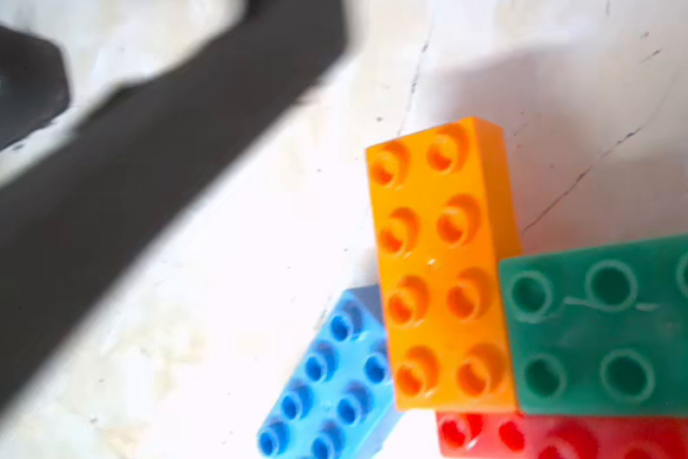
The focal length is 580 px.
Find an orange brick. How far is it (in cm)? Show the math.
Pixel: (438, 177)
Endpoints: (381, 277), (497, 263)
Size in pixels = √((497 - 381)² + (277 - 263)²) = 117 px
Real size ≈ 2.9 cm
Distance = focal length · real size / size in pixels = 580 · 2.9 / 117 = 14.4 cm
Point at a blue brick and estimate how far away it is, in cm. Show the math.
Pixel: (334, 416)
Endpoints: (295, 371), (389, 430)
Size in pixels = √((389 - 295)² + (430 - 371)²) = 111 px
Real size ≈ 3.4 cm
Distance = focal length · real size / size in pixels = 580 · 3.4 / 111 = 17.8 cm
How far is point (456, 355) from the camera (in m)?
0.13
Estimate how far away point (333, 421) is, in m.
0.18
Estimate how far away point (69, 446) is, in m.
0.30
